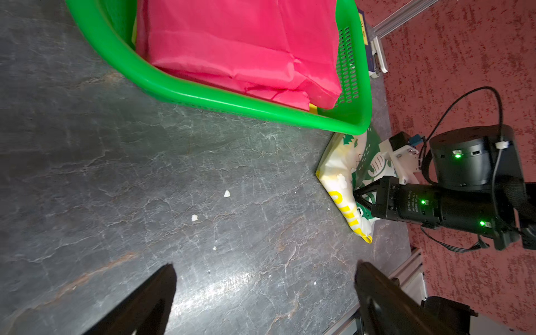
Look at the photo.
Need the left-right offset of the green basket at pixel (220, 101) wrt the fingertips.
left 3.7 cm
Which vertical adjustment, up or down in the camera picture, aims the jaws straight at the green basket at pixel (220, 101)?
up
From the tips of the fingers, how far forward along the approach axis is the green basket at pixel (220, 101)?
9.8 cm
